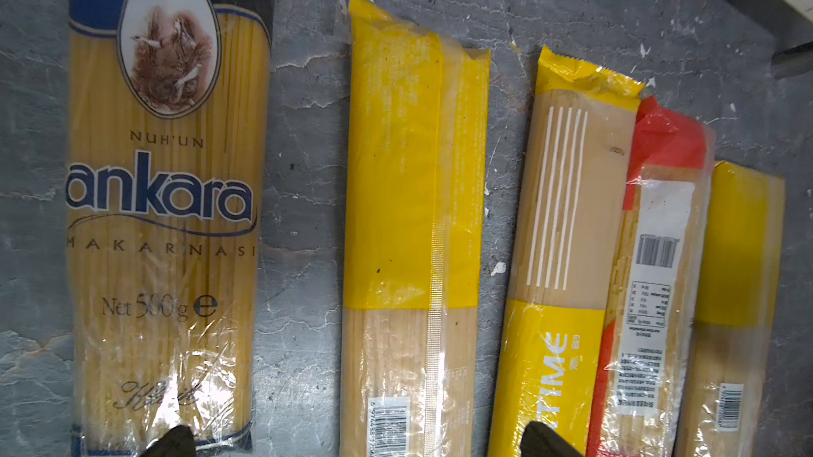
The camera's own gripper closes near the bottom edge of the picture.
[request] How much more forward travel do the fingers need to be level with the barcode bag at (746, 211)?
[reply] 20.2 cm
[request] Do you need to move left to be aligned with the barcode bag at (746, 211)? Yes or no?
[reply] no
